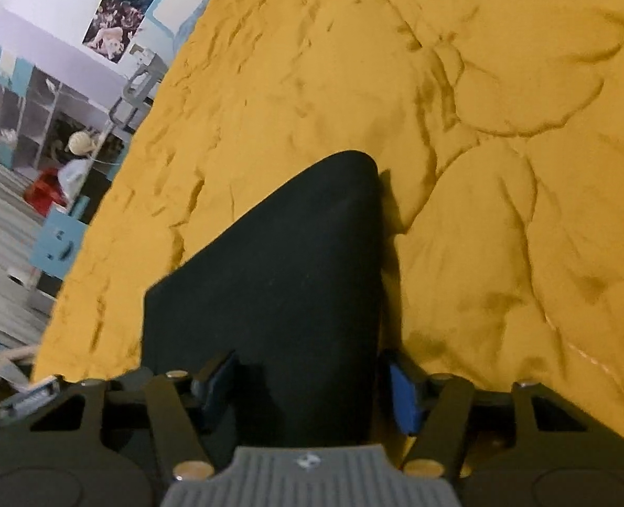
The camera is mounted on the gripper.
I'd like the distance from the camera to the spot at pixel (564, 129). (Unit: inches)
I'd say 4.7 in.
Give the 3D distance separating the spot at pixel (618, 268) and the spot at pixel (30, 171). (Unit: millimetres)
Roughly 3432 mm.
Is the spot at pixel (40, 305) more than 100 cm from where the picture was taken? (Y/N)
Y.
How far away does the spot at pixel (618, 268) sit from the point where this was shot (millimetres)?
Close to 83 mm.
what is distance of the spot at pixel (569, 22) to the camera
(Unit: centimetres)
Close to 13.4 cm.
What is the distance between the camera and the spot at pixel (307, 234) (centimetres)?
Approximately 16.1 cm.
